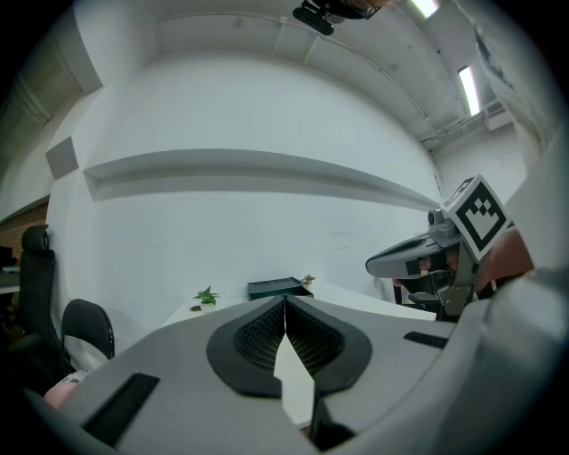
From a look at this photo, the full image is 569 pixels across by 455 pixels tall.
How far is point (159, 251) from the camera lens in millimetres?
530

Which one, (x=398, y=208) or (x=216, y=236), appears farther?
(x=398, y=208)

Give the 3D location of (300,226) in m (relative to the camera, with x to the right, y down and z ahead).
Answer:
(0.100, -0.016, 0.789)

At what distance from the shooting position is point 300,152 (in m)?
0.679

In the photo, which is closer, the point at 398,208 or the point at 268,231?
the point at 268,231

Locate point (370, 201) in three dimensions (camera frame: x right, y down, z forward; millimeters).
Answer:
(763, -243, 1043)

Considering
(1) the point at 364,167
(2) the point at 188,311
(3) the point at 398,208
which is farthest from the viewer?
(3) the point at 398,208

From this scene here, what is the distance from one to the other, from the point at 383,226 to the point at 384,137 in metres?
0.973

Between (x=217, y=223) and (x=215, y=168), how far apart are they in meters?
0.324

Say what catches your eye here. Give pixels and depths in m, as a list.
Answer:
- box (275, 287): 0.577 m

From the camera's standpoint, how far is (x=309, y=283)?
2.138ft

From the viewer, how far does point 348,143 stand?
828 mm

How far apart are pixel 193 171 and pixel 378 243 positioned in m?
1.440

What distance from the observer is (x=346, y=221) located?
2.997 ft

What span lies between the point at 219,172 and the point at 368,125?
1.439m

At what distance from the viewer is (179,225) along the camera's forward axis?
1.910ft

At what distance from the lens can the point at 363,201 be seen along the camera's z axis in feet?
3.315

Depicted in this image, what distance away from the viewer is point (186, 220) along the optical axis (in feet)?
1.960
